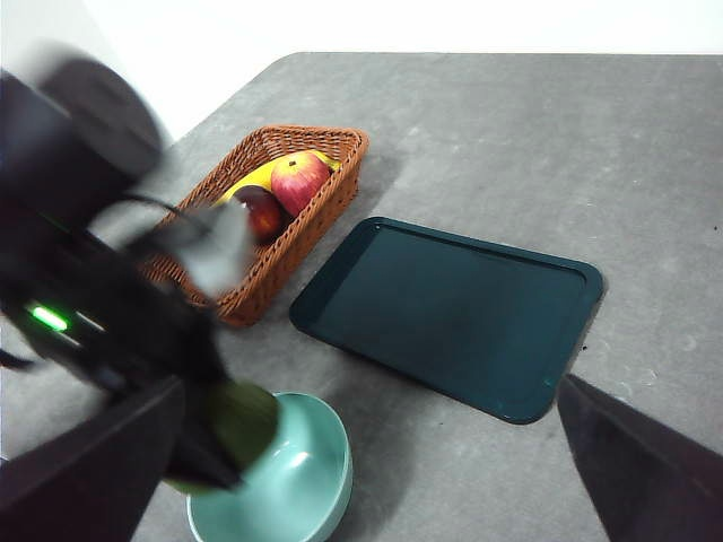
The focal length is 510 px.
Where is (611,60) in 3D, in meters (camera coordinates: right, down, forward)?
(0.320, -0.278, 0.680)

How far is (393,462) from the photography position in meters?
0.39

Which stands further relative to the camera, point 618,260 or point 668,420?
point 618,260

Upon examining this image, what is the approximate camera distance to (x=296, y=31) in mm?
977

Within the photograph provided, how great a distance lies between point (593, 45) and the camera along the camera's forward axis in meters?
0.70

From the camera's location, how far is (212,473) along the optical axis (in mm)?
270

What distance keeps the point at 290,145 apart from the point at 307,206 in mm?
191

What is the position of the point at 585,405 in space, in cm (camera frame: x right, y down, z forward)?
(4.5, 2.8, 10.6)

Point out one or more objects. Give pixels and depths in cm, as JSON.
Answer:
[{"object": "dark flat tray", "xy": [452, 315], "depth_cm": 46.4}]

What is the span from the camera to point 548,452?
1.194ft

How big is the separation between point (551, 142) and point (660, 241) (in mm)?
191

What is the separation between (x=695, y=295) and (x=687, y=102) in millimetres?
283

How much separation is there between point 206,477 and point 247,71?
99.8 centimetres

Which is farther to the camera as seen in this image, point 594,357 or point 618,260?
point 618,260

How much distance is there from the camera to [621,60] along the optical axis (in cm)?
67.3

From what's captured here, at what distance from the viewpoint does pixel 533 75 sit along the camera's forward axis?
0.71m

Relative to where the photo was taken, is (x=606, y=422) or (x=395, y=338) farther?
(x=395, y=338)

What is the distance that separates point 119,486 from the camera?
0.10m
